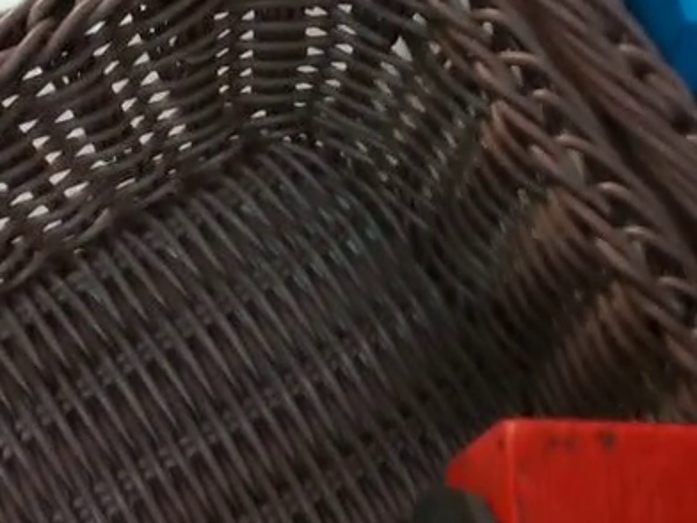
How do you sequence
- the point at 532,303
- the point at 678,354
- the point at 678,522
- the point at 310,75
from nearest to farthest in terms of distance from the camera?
1. the point at 678,522
2. the point at 678,354
3. the point at 532,303
4. the point at 310,75

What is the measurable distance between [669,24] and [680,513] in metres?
0.160

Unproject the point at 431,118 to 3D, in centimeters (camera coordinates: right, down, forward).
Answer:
(1.9, -3.4, 25.5)

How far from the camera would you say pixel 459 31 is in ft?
0.779

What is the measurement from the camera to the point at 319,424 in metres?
0.255

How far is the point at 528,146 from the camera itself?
0.761ft

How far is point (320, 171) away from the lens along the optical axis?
0.276 metres

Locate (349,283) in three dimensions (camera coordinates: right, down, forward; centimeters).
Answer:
(0.0, 0.5, 26.6)

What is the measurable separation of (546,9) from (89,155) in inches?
4.35

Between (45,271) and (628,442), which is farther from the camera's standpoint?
(45,271)

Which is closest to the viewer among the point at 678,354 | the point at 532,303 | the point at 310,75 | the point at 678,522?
the point at 678,522

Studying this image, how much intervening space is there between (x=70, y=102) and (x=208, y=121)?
0.123 feet

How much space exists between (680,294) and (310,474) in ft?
0.302

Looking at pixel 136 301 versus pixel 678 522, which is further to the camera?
pixel 136 301

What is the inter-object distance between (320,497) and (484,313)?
58mm

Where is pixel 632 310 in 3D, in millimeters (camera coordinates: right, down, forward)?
(57, 10, 223)

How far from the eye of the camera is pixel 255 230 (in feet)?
0.889

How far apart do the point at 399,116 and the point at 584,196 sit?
2.24 inches

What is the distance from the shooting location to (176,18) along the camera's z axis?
0.797ft

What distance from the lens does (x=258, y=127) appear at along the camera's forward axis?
275mm

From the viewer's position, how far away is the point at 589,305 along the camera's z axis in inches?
9.17

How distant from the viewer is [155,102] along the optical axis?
259 mm

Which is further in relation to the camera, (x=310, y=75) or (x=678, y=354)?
(x=310, y=75)
